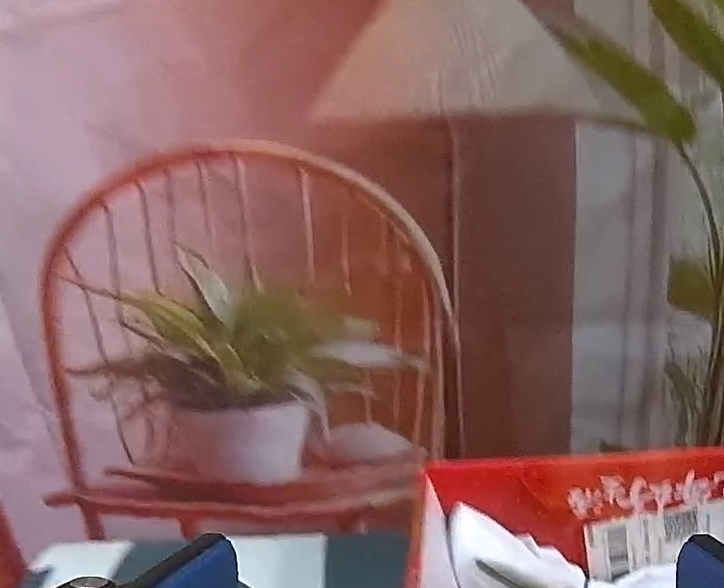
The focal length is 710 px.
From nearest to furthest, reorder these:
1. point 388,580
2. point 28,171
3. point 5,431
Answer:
point 388,580 → point 28,171 → point 5,431

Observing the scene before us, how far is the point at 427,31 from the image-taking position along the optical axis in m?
0.566

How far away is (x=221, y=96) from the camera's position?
0.594 meters

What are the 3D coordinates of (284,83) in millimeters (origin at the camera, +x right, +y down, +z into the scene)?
(-70, -183, 588)

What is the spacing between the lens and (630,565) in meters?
0.425

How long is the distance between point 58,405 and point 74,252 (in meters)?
0.174

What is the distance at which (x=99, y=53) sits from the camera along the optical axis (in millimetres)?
586

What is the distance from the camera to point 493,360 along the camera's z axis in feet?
2.179

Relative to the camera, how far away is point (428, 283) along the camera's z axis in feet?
2.098

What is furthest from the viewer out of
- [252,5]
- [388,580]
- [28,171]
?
[28,171]

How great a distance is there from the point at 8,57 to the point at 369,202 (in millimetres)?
385

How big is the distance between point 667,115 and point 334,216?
1.028ft

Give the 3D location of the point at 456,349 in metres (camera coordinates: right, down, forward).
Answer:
(0.090, 0.052, 0.661)

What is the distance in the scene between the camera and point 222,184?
619mm

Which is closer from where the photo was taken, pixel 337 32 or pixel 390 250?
pixel 337 32

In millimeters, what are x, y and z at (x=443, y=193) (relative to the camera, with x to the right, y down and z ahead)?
(70, -89, 610)

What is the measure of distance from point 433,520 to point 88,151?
1.506 feet

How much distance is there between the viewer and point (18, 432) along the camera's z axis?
71.6 cm

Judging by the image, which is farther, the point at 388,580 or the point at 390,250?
the point at 390,250

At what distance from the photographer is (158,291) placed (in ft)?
2.151

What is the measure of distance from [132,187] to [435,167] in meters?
0.278

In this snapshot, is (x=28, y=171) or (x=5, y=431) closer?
(x=28, y=171)

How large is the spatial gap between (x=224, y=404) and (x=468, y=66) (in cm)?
39.6
